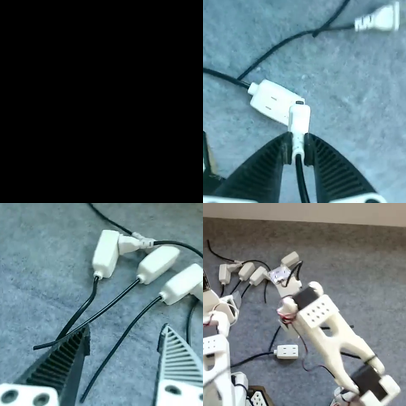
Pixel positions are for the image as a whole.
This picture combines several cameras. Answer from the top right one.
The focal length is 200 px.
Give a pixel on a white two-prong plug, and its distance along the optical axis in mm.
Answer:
(299,121), 133 mm

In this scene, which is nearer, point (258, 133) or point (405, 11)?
point (405, 11)

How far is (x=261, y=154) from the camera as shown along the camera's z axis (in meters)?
0.10

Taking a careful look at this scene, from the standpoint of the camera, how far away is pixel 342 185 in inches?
3.36

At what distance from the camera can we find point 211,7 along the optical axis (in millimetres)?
190

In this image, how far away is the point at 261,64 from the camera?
0.670 feet

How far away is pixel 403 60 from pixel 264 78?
14.0 cm

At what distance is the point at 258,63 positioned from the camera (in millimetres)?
204

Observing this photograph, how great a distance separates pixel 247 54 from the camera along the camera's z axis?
202 millimetres

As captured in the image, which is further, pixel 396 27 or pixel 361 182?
pixel 396 27

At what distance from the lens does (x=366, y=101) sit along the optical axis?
8.27 inches

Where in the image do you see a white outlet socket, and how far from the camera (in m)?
(271,103), 0.199 m

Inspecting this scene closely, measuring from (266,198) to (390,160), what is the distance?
19.5 centimetres

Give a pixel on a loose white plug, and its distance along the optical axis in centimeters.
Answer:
(380, 20), 17.4 centimeters

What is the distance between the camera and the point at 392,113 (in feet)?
0.70

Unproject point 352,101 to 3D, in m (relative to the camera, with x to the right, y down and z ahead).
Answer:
(0.051, 0.000, 0.211)

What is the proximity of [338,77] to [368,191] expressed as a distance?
13.7 cm

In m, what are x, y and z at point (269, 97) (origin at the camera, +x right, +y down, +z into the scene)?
(-0.034, -0.003, 0.197)

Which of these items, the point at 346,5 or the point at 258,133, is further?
the point at 258,133

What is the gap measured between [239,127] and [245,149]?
0.03 m
